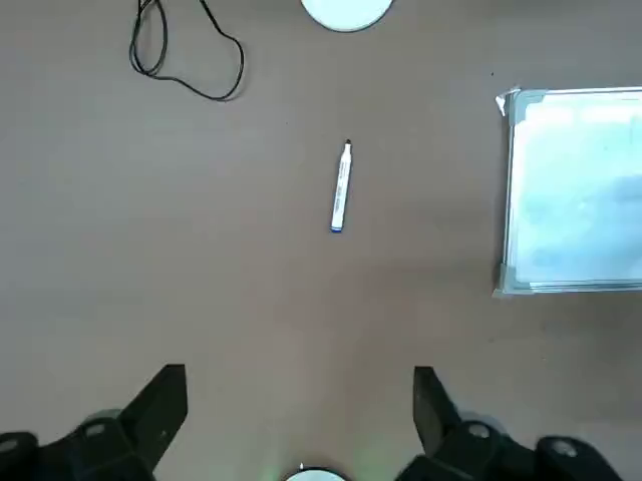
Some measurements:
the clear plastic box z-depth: 574 mm
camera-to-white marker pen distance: 579 mm
